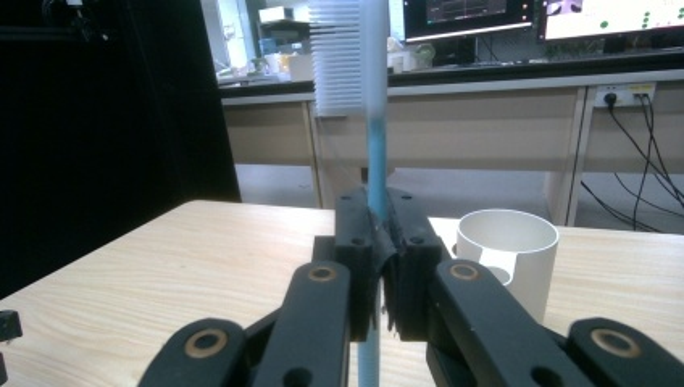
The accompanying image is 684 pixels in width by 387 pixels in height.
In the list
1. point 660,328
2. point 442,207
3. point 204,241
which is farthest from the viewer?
point 442,207

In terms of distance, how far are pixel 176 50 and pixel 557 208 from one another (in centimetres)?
175.3

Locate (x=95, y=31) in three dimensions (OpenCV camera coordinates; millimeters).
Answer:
(-842, -556, 1192)

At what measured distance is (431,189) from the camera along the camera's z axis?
2.253 metres

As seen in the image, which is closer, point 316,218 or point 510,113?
point 316,218

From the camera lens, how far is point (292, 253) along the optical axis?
468 mm

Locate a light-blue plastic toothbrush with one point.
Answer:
[371,145]

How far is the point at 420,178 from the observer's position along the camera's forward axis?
8.032ft

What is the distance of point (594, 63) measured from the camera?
0.938 metres

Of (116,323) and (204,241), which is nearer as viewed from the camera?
(116,323)

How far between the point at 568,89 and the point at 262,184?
2.037 m

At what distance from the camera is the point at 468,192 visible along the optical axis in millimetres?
2146

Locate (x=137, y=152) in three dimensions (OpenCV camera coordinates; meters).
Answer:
(-0.824, -0.167, 1.410)

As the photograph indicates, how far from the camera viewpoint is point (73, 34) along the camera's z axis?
1.140 metres

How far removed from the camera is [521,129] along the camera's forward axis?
1437mm

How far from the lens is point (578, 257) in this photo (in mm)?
395

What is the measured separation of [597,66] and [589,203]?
1.122 m

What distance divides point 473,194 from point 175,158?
1641 mm
